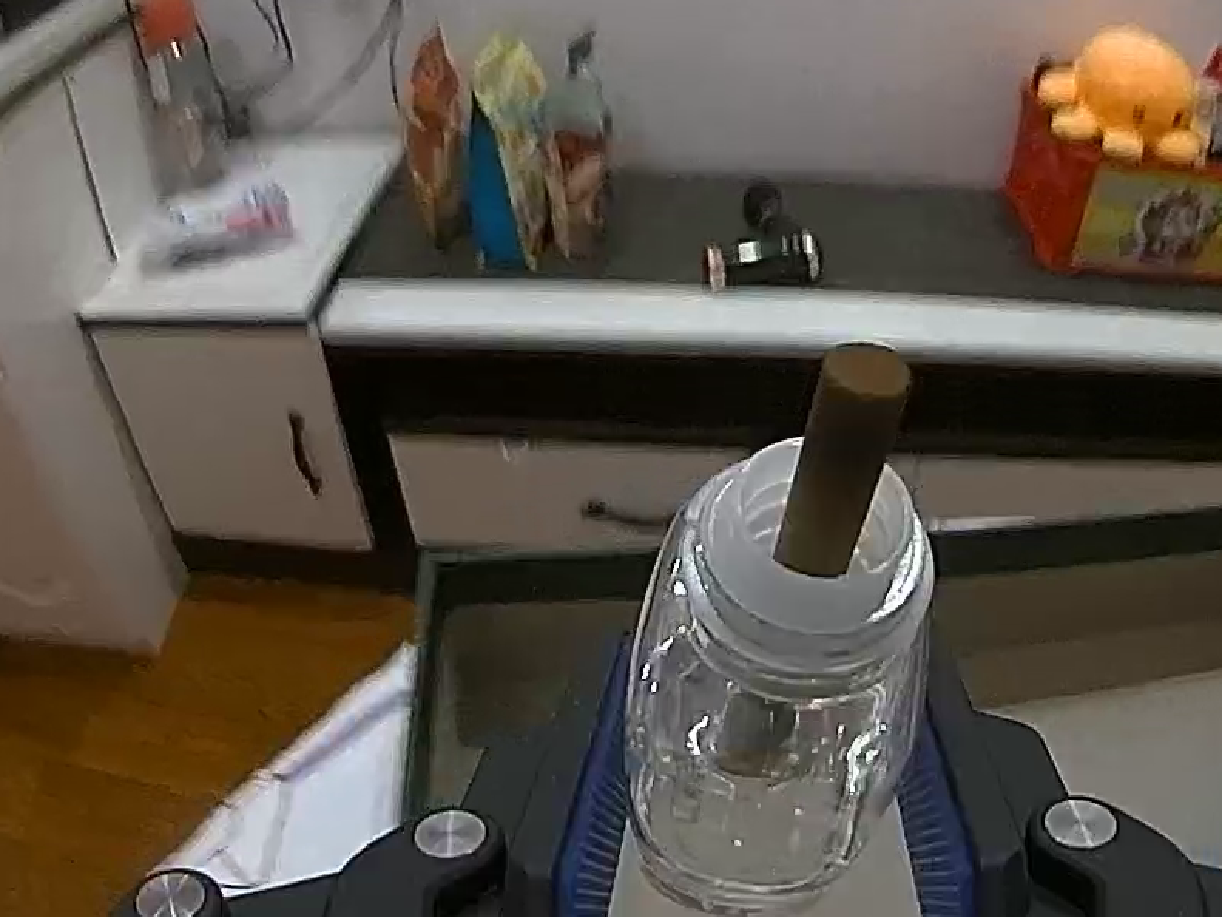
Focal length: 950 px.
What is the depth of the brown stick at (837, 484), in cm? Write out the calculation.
Real size ≈ 2.0 cm
Endpoints: (814, 576), (873, 345)
Size in the image = √((873 − 814)² + (576 − 345)²) = 238 px
Distance = focal length × real size / size in the image = 950 × 2.0 / 238 = 8.0 cm
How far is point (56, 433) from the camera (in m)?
0.825
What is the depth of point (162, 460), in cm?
99.4
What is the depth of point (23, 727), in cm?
89.8
